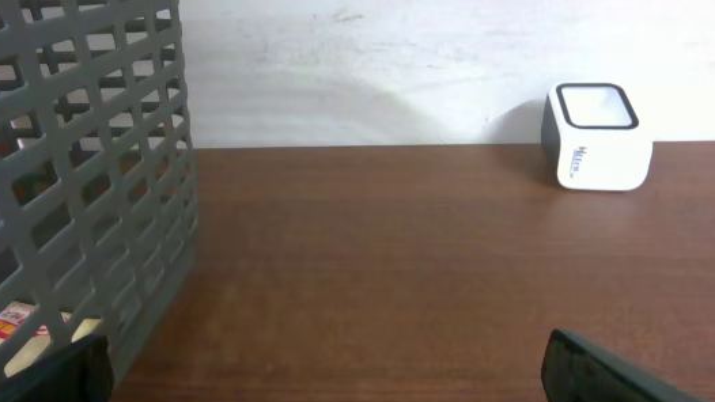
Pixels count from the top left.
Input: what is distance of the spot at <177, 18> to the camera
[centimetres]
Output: roughly 28.9 cm
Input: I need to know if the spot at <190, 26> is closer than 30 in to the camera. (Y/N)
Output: Y
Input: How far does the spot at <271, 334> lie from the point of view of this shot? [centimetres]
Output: roughly 32.7 cm
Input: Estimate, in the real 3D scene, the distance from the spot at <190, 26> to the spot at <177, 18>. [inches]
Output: roughly 12.2 in
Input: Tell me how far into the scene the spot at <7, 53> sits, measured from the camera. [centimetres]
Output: roughly 16.0 cm
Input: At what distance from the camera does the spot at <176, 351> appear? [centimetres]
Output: roughly 31.4 cm
